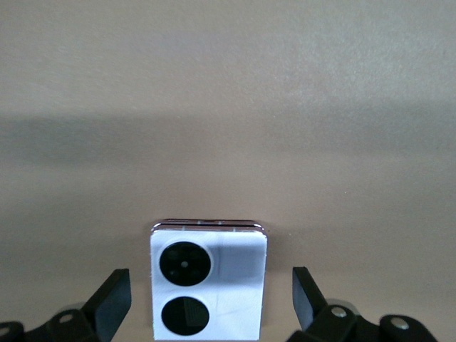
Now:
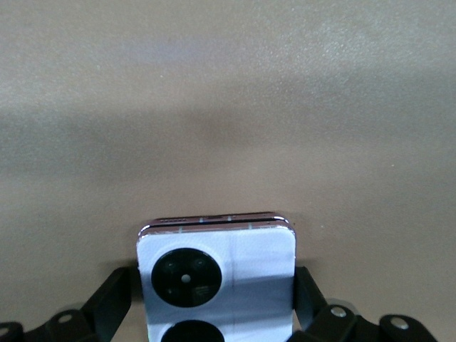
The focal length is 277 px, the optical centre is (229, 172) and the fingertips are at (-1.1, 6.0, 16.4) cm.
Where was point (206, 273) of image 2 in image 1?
[199, 262]
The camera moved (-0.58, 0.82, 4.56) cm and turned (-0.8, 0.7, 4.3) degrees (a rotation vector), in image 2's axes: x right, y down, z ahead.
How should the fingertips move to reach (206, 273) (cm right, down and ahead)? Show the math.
Same point in image 1: (199, 262)
Lens distortion: small
Corrected for the turn = (199, 262) rotated by (0.8, -0.7, -4.3) degrees = (202, 260)
Parallax in y = 260 − 273 = -13 px
Pixels from centre = 260 − 172 = 88 px
Depth = (focal length × move down − pixels from centre × move ahead) / parallax = (277 × 0.82 − 88 × 4.56) / (-13) = (227.14 − 401.28) / (-13) = -174.14 / (-13) = 13.4 cm
Right of the camera = (x − centre x) × depth / focal length = (206 − 229) × 13.4 / 277 = -1.1 cm
Down from the camera = (y − centre y) × depth / focal length = (273 − 172) × 13.4 / 277 = 4.9 cm
From the fingertips = (right, down, depth) − fingertips = (-1.1, 4.9, 13.4) − (-1.1, 6.0, 16.4) = (0.0, -1.1, -3.0) cm
If I closed now, would that point be between the fingertips? maybe
